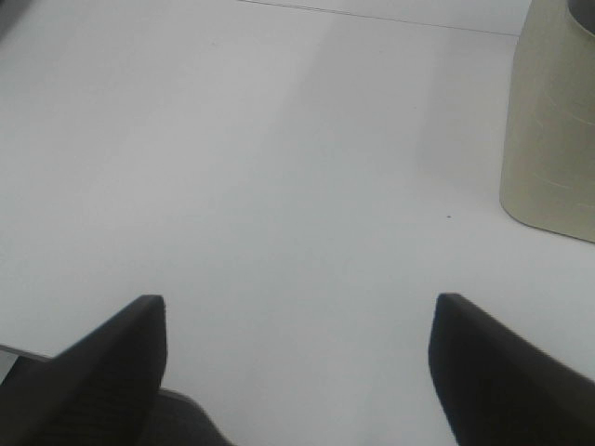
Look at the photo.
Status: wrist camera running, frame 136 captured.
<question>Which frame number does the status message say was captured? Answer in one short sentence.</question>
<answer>The status message says frame 136 was captured.</answer>
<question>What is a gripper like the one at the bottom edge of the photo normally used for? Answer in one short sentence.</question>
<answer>It is used for grasping and holding objects.</answer>
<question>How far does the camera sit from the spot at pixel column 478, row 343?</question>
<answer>~9.5 centimetres.</answer>
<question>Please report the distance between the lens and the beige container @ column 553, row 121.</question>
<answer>~36.8 centimetres.</answer>
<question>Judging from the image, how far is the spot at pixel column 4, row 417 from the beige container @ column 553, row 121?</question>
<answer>~39.9 centimetres.</answer>
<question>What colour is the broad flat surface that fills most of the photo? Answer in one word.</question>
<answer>White</answer>
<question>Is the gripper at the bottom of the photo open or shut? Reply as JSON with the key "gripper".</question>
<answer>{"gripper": "open"}</answer>
